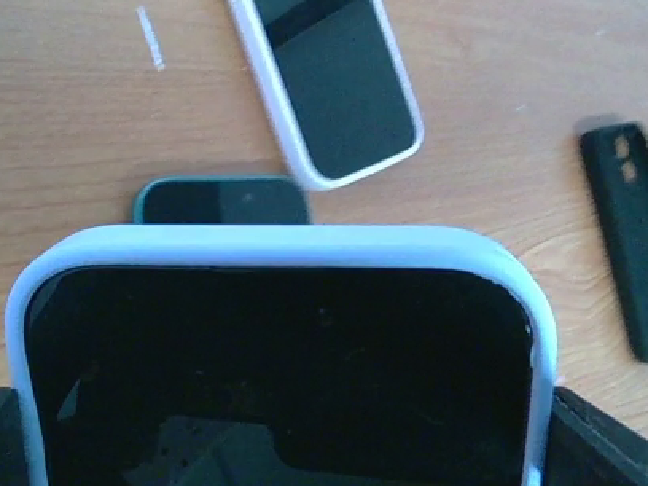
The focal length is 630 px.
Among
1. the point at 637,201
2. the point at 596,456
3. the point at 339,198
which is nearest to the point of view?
the point at 596,456

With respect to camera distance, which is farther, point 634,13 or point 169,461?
point 634,13

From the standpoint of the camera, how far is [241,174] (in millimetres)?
235

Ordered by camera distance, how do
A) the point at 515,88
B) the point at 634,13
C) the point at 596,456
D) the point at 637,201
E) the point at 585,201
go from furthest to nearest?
1. the point at 634,13
2. the point at 637,201
3. the point at 585,201
4. the point at 515,88
5. the point at 596,456

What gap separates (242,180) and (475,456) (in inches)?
6.02

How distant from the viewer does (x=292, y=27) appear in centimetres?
24.5

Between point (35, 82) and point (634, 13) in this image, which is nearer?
point (35, 82)

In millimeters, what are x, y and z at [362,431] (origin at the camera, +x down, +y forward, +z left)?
(25, 87, -5)

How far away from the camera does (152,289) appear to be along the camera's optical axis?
0.080 metres

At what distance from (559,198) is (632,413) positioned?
0.456 ft

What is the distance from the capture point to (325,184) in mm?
248

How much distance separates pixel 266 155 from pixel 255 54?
0.129 ft

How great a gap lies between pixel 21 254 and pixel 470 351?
14.6cm

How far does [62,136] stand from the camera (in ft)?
0.626

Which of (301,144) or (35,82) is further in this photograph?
(301,144)

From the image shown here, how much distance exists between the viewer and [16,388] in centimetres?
8.5

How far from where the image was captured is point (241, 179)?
0.731 feet

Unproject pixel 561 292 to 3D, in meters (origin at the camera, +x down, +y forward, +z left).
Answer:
(0.027, 0.368, -0.134)

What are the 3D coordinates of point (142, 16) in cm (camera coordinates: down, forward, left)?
(-8.1, 21.4, 6.5)

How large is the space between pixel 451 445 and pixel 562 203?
1.063ft

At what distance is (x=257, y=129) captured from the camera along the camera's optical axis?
242 millimetres

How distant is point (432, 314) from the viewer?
0.268 ft

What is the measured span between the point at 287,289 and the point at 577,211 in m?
0.350
